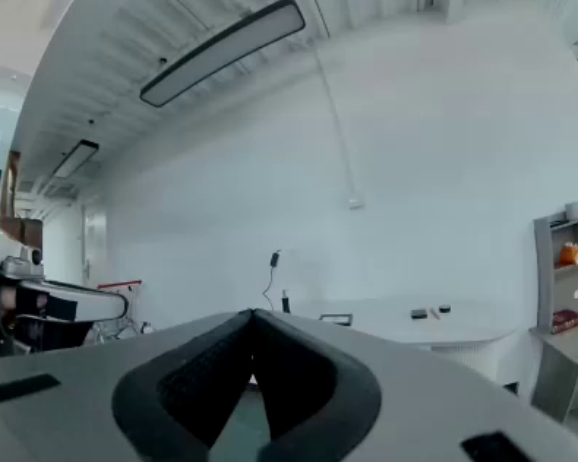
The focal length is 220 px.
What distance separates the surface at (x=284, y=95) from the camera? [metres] 1.42 m
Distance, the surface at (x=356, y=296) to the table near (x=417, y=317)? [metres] 0.44 m
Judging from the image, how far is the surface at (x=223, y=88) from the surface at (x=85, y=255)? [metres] 3.29 m
